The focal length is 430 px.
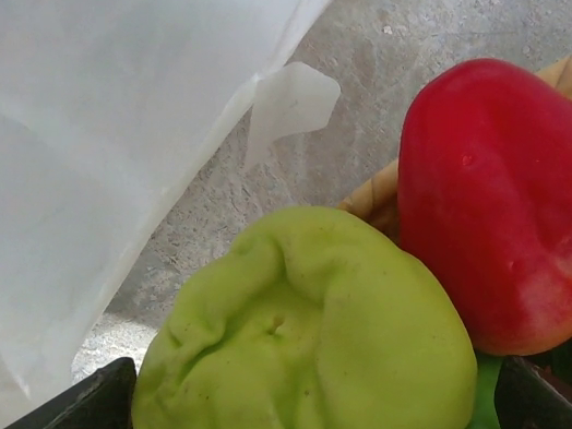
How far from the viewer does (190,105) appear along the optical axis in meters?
0.17

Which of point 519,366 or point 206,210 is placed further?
point 206,210

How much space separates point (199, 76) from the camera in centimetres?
16.8

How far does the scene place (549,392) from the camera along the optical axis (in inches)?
2.77

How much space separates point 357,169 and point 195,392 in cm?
10.5

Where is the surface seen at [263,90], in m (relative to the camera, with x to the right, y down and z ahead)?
(-0.008, -0.047, 0.164)

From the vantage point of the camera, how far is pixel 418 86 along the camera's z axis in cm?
15.6

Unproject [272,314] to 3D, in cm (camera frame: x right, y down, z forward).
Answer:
(-0.3, 2.0, 8.3)

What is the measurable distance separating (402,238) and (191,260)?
9.1 cm

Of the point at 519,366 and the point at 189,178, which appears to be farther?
the point at 189,178

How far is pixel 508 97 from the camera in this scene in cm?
9.2

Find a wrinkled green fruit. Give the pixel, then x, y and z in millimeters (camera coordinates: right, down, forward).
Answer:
(306,366), at (4, 28, 77)

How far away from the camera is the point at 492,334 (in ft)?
0.31

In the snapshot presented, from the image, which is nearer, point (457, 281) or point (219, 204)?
point (457, 281)

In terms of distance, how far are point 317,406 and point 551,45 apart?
150 mm

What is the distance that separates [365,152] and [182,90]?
0.07m

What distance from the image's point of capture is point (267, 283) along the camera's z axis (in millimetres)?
84

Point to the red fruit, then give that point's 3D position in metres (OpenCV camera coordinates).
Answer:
[514,201], at (0.049, -0.003, 0.088)

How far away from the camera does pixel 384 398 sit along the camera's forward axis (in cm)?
7.0
